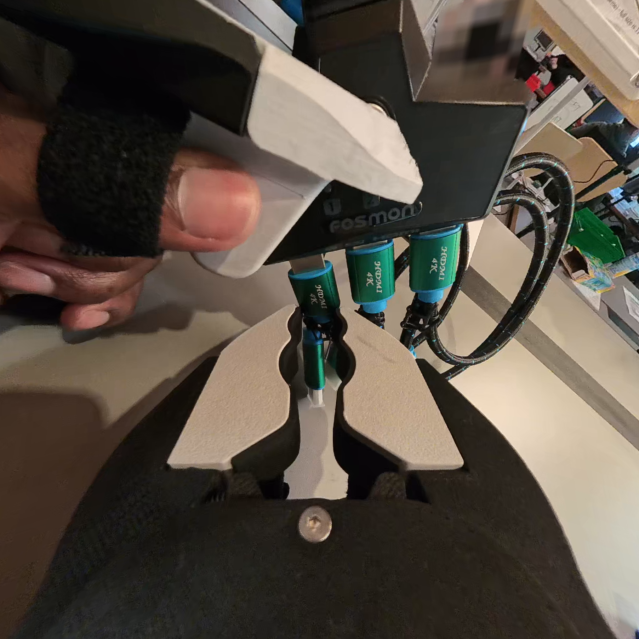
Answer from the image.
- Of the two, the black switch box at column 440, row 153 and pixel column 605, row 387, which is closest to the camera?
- The black switch box at column 440, row 153
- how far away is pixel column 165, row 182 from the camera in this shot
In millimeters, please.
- 60 mm
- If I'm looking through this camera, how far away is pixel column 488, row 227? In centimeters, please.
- 37.4 cm
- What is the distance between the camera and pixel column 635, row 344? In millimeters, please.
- 1468 mm
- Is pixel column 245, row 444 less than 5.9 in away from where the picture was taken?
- Yes
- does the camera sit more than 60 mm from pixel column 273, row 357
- Yes
